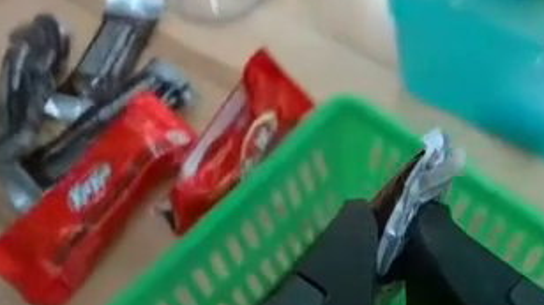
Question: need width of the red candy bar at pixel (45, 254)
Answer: roughly 3.1 cm

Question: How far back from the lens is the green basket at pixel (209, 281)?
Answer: roughly 18.3 cm

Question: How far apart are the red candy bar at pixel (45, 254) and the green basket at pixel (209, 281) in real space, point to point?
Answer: roughly 7.6 cm

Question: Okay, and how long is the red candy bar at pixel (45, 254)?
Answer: roughly 8.9 cm

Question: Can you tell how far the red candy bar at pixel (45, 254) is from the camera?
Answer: roughly 21.4 cm

